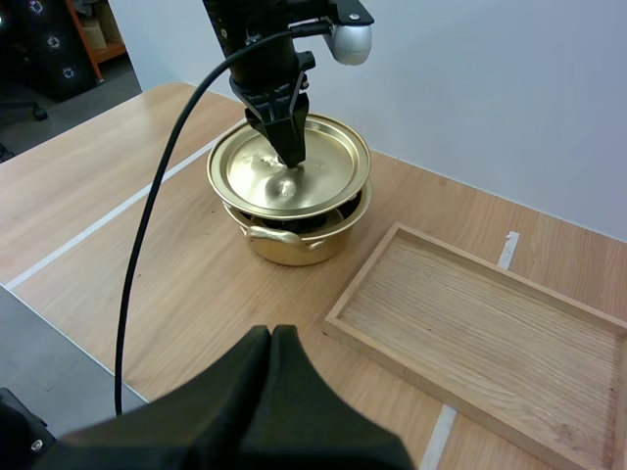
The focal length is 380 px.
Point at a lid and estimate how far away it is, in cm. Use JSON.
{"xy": [247, 173], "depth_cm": 39.1}
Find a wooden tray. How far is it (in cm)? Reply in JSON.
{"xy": [525, 359], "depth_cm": 35.3}
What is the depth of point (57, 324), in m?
0.376
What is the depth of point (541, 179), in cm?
47.6
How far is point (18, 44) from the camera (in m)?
1.915
